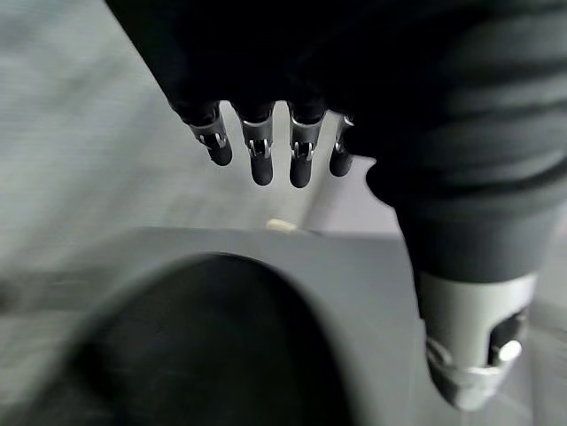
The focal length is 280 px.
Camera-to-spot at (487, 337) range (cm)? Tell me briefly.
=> The spot at (487, 337) sits about 7.9 centimetres away.
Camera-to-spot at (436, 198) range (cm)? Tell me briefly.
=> The spot at (436, 198) sits about 6.2 centimetres away.
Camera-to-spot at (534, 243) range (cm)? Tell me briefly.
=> The spot at (534, 243) sits about 6.3 centimetres away.
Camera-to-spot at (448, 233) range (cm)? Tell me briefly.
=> The spot at (448, 233) sits about 6.6 centimetres away.
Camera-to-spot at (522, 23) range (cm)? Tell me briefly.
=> The spot at (522, 23) sits about 3.9 centimetres away.
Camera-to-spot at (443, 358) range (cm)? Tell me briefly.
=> The spot at (443, 358) sits about 8.7 centimetres away.
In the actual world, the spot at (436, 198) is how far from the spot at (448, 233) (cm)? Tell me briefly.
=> About 1.0 centimetres.
